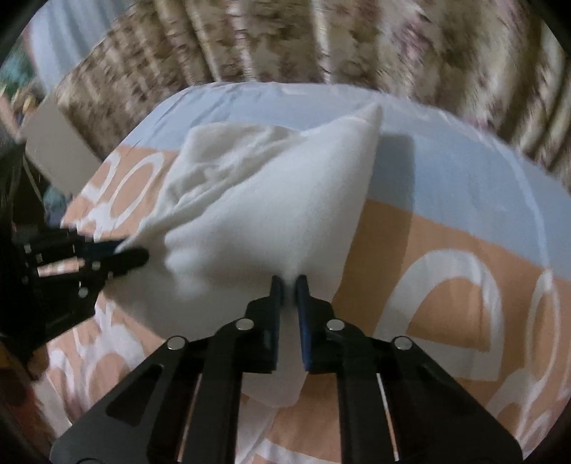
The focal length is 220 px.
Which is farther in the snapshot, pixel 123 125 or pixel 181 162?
pixel 123 125

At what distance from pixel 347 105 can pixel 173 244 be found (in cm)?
30.7

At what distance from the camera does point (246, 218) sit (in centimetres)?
14.8

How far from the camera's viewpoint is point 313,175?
15.9cm

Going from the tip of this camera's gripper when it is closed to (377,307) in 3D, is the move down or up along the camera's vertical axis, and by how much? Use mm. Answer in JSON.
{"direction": "down", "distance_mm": 26}

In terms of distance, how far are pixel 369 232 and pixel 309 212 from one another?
3.11 inches

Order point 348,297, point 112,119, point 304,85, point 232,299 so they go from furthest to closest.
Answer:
1. point 112,119
2. point 304,85
3. point 348,297
4. point 232,299

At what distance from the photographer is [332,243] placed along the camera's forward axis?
0.14 meters

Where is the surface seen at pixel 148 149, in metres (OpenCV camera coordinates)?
(-0.251, -0.145, 0.328)

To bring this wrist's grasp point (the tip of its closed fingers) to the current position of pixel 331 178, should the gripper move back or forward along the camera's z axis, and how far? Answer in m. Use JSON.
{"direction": "forward", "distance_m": 0.027}

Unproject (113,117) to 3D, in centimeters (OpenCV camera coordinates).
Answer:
(-118.1, -76.0, 101.5)

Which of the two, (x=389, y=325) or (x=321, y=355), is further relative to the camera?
(x=389, y=325)

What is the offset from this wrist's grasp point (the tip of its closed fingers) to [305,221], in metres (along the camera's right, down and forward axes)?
(0.011, -0.040, 0.009)

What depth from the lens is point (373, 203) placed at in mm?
204

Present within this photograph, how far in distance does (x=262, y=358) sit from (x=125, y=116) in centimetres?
166.6

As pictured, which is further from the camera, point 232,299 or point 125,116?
point 125,116

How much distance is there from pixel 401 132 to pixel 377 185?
11.2 centimetres

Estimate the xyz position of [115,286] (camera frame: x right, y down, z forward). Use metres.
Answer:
(-0.142, 0.049, 0.138)

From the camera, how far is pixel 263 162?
7.88 inches

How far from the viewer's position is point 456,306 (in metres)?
0.14

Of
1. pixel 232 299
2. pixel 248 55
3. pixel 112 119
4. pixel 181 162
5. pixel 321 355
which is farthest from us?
pixel 112 119

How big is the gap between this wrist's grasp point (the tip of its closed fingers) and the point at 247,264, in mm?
30

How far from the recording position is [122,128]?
1.12 metres

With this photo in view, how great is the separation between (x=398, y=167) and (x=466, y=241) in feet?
0.37

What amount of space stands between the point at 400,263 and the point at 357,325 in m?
0.07

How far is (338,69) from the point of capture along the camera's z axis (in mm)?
458

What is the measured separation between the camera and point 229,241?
142mm
